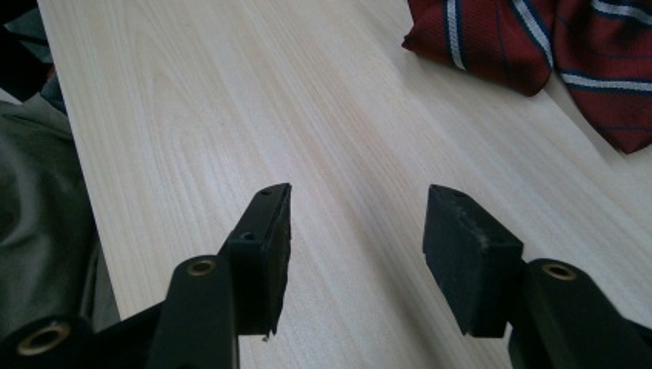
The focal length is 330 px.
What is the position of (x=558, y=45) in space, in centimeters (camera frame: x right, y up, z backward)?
(9.9, 5.9, -14.0)

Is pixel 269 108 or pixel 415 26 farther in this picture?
pixel 269 108

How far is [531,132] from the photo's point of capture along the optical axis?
0.147m

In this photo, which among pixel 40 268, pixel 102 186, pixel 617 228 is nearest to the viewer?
pixel 617 228

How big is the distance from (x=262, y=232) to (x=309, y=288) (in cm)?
8.5

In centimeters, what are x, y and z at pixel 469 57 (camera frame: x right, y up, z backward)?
(6.3, 5.6, -14.5)

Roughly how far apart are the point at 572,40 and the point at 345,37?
106 mm

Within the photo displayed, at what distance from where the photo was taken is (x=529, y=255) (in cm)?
13.4

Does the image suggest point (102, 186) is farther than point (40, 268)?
No

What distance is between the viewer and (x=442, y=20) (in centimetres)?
14.2

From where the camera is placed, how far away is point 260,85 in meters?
0.189

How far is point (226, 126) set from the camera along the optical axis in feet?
0.616

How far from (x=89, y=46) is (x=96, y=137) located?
0.249 feet

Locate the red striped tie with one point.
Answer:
(538,46)

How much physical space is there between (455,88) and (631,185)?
0.080 m

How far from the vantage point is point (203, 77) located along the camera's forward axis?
20.1 centimetres

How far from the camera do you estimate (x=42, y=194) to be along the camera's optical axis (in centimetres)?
25.6

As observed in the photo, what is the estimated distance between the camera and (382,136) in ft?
0.537
